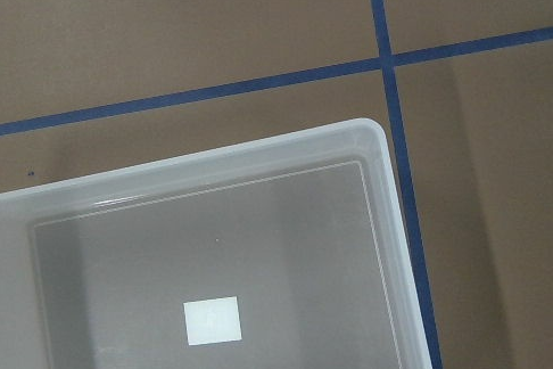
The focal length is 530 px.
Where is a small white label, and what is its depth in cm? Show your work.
Pixel: (212, 321)
Opposite edges: (186, 324), (239, 318)
Size in pixels = √((239 - 186)² + (324 - 318)²) = 53 px
True size ≈ 4.5 cm
Distance = focal length · true size / size in pixels = 530 · 4.5 / 53 = 45.0 cm
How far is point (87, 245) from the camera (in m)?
0.453
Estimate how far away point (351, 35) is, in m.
0.437
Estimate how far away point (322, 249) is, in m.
0.429
